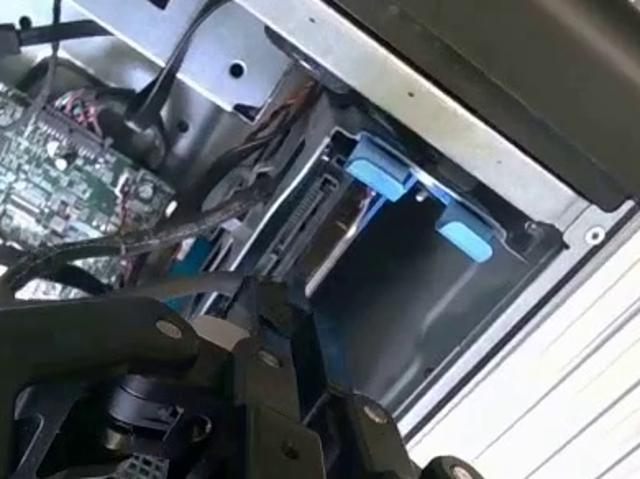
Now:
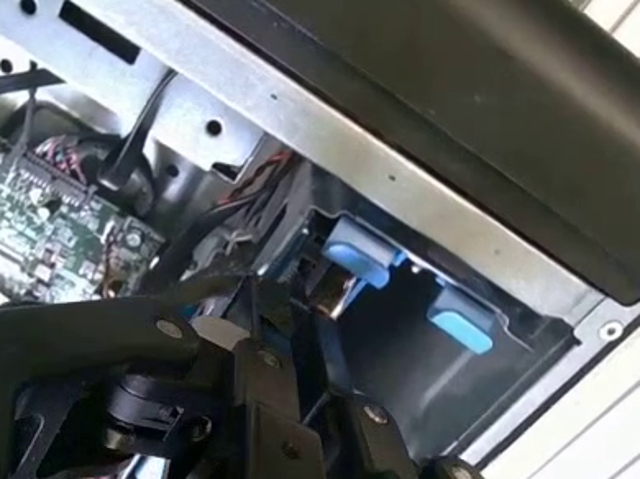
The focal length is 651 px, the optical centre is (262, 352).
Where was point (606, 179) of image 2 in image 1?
[592, 96]
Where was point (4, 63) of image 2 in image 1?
[23, 19]
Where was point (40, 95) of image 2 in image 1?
[59, 51]
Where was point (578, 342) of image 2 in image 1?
[566, 246]
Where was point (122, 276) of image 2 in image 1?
[133, 227]
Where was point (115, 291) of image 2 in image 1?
[127, 242]
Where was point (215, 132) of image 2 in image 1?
[238, 74]
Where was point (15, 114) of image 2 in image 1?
[33, 69]
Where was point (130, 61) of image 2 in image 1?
[161, 6]
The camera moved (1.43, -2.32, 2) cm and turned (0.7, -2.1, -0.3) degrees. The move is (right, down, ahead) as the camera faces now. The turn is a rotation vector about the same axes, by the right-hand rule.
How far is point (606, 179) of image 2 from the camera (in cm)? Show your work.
In image 1: (592, 96)
Lens distortion: small
With the camera's turn undone = (592, 96) rotated by (-0.7, 2.1, 0.3) degrees = (622, 102)
Shift in y = 102 - 179 = -77 px
Pixels from centre = 102 - 352 = -250 px
Depth = (focal length * move down - pixels from centre * move ahead) / shift = (651 * (-2.32) - (-250) * 2) / (-77) = (-1510.32 - (-500)) / (-77) = -1010.32 / (-77) = 13.1 cm
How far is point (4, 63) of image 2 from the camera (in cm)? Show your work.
In image 1: (23, 19)
Lens distortion: small
With the camera's turn undone = (23, 19) rotated by (-0.7, 2.1, 0.3) degrees = (53, 32)
Shift in x = 53 - 4 = 49 px
Pixels from centre = 53 - 262 = -209 px
Depth = (focal length * move right - pixels from centre * move ahead) / shift = (651 * 1.43 - (-209) * 2) / 49 = (930.93 - (-418)) / 49 = 1348.93 / 49 = 27.5 cm
